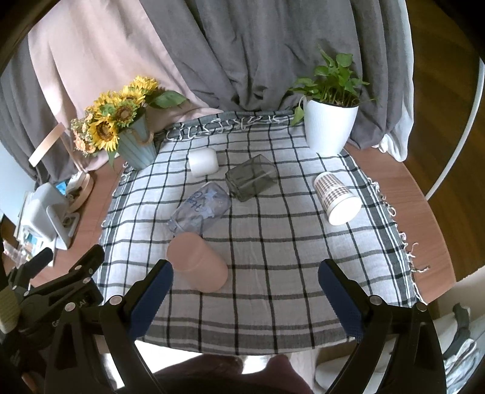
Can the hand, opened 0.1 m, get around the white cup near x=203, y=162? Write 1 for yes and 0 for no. 1
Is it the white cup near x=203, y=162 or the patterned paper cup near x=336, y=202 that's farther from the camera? The white cup is further away.
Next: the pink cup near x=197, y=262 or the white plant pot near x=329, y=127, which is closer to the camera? The pink cup is the nearer one.
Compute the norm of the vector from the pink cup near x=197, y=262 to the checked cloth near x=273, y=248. Estimated: 15.4 cm.
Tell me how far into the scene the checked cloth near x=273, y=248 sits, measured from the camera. 32.7 cm or so.
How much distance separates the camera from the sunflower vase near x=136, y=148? Depth: 45.7 cm.
